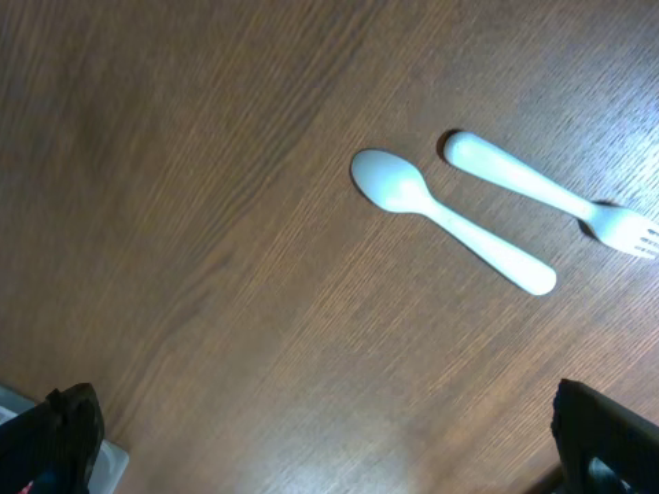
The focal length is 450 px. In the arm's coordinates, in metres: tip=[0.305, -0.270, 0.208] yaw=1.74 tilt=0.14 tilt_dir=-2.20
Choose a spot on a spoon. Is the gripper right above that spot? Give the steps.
Spoon: at (389, 179)
Spot straight below the gripper: (349, 194)
Error right in the image ≈ 0.026 m
Error up in the image ≈ 0.013 m
Image right, in the arm's axes = (cos(yaw), sin(yaw)) = (cos(1.74), sin(1.74)) = (-0.168, 0.986)
Image up, in the arm's axes = (-sin(yaw), cos(yaw)) = (-0.986, -0.168)
Move = error right * image right + error up * image up = 0.026 * (-0.168, 0.986) + 0.013 * (-0.986, -0.168) = (-0.017, 0.023) m
New position = tip + move = (0.305, -0.270) + (-0.017, 0.023) = (0.288, -0.247) m
Length of the move = sqrt((-0.017)^2 + 0.023^2) = 0.029 m
Lined up (within 0.02 m)? 0.029 >= 0.02, so no
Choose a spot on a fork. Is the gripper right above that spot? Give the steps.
Fork: at (623, 228)
Spot straight below the gripper: (349, 194)
Error right in the image ≈ 0.173 m
Error up in the image ≈ -0.015 m
Image right, in the arm's axes = (cos(yaw), sin(yaw)) = (cos(1.74), sin(1.74)) = (-0.168, 0.986)
Image up, in the arm's axes = (-sin(yaw), cos(yaw)) = (-0.986, -0.168)
Move = error right * image right + error up * image up = 0.173 * (-0.168, 0.986) + (-0.015) * (-0.986, -0.168) = (-0.014, 0.173) m
New position = tip + move = (0.305, -0.270) + (-0.014, 0.173) = (0.291, -0.097) m
Length of the move = sqrt((-0.014)^2 + 0.173^2) = 0.174 m
Lined up (within 0.02 m)? 0.174 >= 0.02, so no
